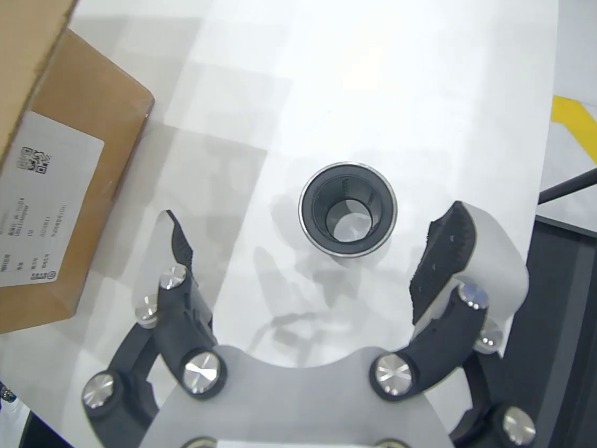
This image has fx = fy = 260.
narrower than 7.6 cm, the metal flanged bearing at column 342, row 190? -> yes
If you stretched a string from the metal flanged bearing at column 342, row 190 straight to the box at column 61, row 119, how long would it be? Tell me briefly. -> That's roughly 21.6 cm.
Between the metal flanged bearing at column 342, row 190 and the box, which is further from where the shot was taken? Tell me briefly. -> The box lies farther out.
